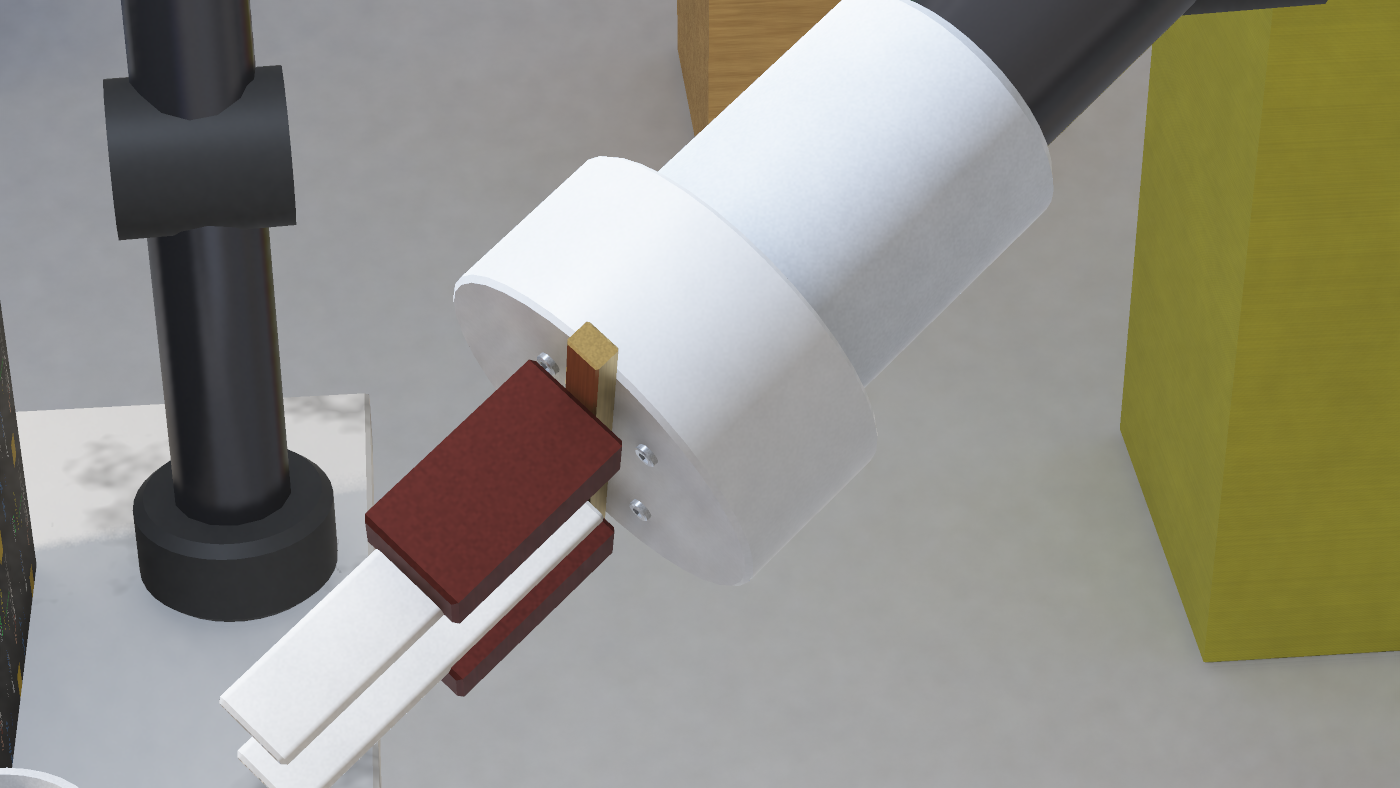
The spot at pixel (1190, 642) and the spot at pixel (580, 310): which of them is farther from the lens?
=> spot at pixel (1190, 642)
The spot at pixel (1290, 486) and the spot at pixel (1129, 16): which of them is farther from the lens?
=> spot at pixel (1290, 486)
The spot at pixel (310, 385) and the spot at pixel (588, 425): which of them is farther from the lens?
=> spot at pixel (310, 385)
What depth does the camera see the spot at pixel (539, 703) at? Give it in metres.
=> 2.46
Estimate, in the real 3D scene, the distance from the spot at pixel (1129, 16) to the spot at pixel (310, 385). Give it in metres.
=> 2.17
Checking: how far is the spot at pixel (580, 310) from the spot at pixel (1290, 486)? Give it in metres.
=> 1.84
